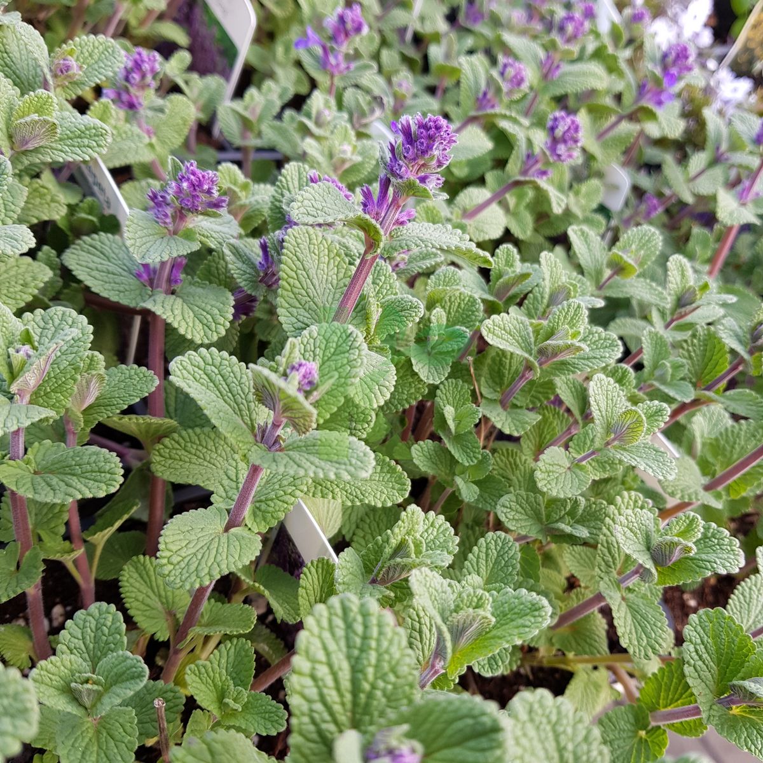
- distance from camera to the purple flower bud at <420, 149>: 27.9 centimeters.
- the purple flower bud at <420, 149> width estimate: 1.7 centimeters.
